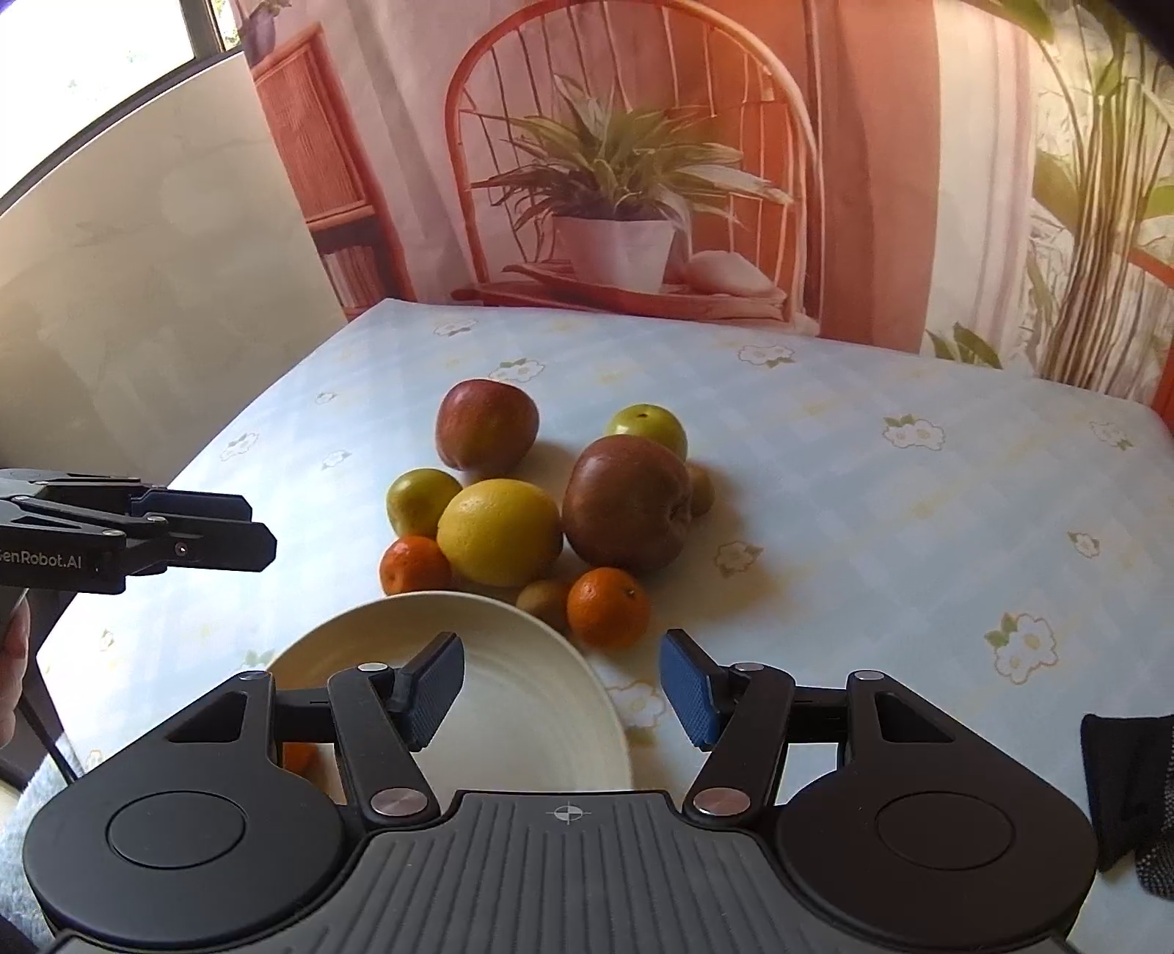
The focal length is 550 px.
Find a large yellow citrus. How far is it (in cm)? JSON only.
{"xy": [499, 531], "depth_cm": 25.6}
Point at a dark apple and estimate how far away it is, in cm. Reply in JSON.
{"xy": [625, 501], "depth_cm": 24.3}
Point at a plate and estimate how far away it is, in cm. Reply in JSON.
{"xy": [532, 720], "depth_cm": 22.6}
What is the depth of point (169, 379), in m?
0.889
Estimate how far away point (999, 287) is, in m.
0.352
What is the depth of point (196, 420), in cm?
96.9
